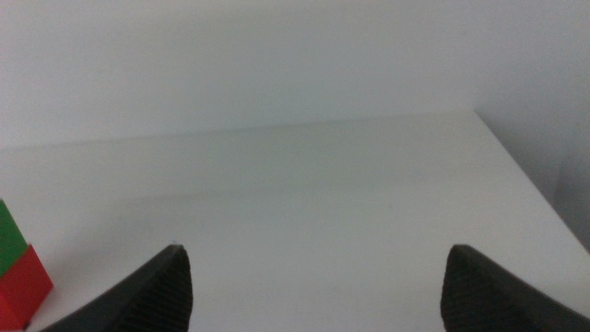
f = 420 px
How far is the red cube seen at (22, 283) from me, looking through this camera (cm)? 35.0cm
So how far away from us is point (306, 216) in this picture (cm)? 44.0cm
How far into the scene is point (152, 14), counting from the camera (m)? 0.564m
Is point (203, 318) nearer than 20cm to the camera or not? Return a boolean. false
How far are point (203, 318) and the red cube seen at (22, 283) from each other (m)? 0.158m
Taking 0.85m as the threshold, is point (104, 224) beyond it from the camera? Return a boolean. false
